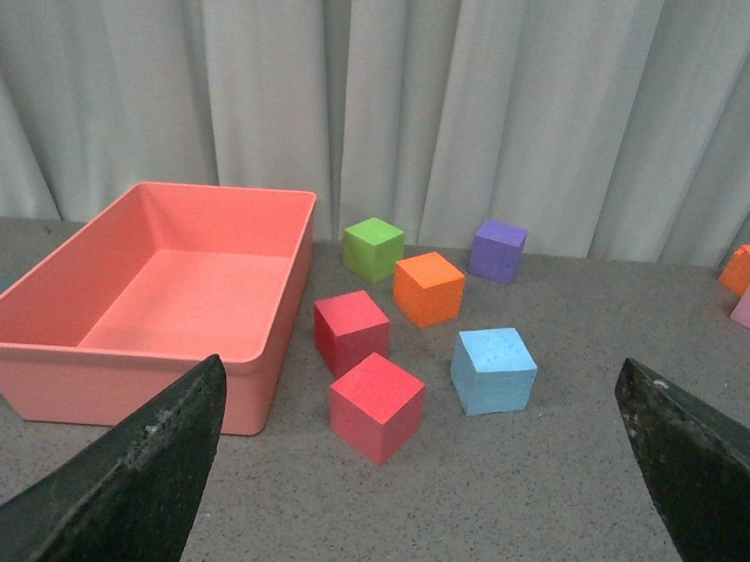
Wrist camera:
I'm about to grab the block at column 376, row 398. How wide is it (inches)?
I'd estimate 3.3 in.
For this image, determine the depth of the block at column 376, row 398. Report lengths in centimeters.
38.9 cm.
